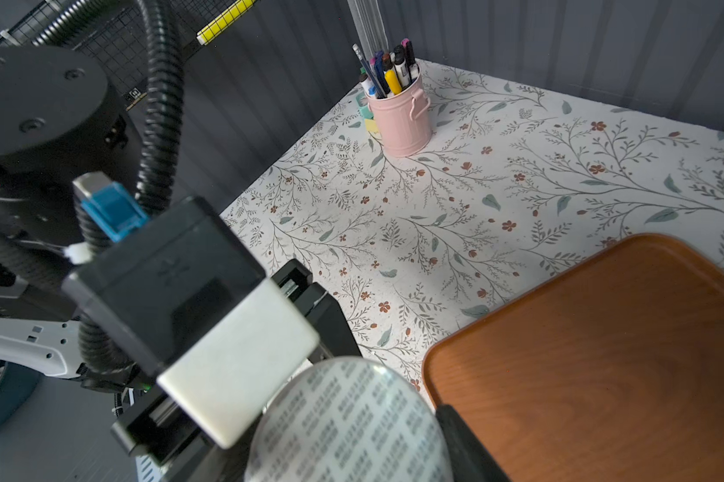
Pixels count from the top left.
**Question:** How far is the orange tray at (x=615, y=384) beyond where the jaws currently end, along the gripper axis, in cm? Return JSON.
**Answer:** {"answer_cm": 13.9}

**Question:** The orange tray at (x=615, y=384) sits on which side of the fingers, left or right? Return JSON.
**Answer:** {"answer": "right"}

